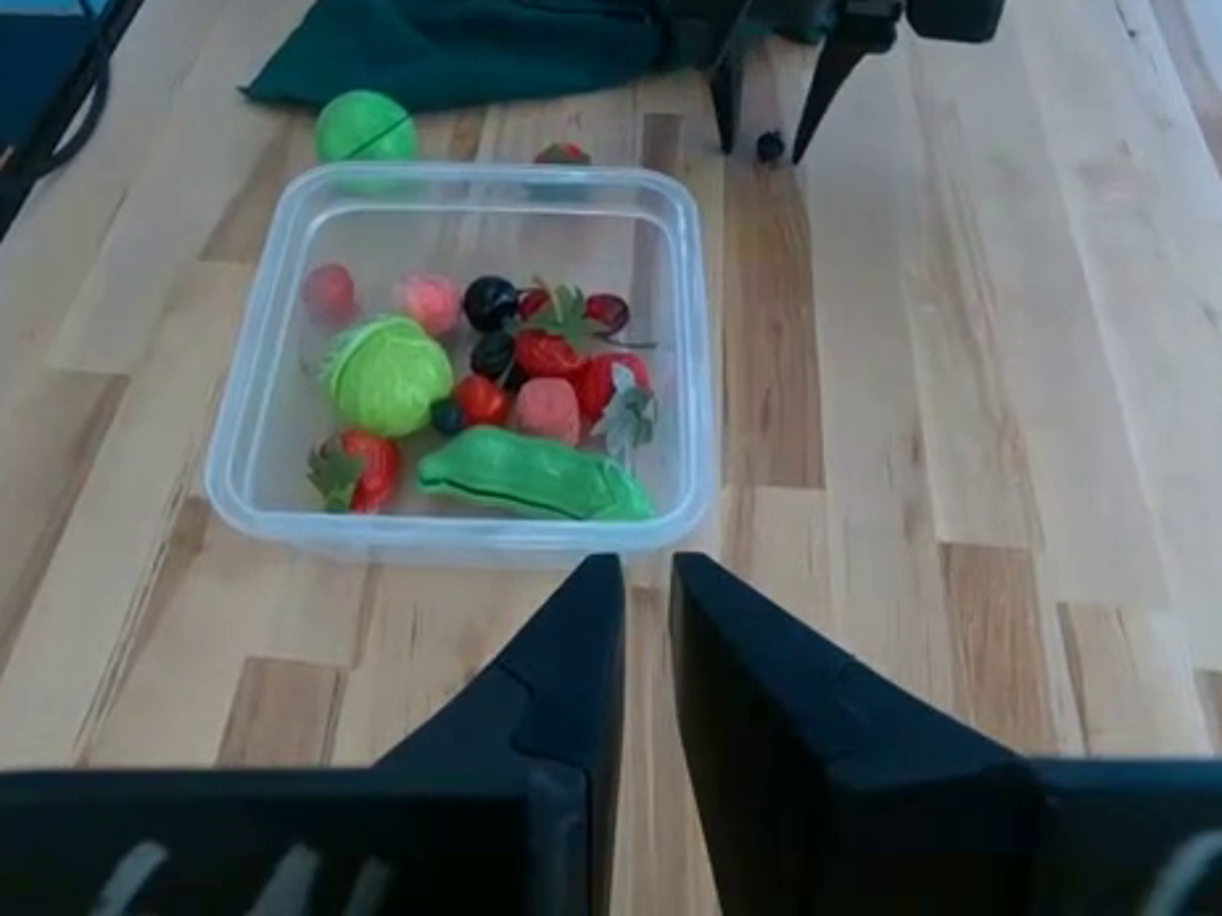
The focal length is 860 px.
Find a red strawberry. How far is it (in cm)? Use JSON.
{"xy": [357, 458], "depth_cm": 33.5}
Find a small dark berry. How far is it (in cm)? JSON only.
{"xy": [766, 146], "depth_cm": 45.4}
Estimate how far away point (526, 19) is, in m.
0.486
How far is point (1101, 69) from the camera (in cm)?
49.7
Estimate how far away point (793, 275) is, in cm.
41.4
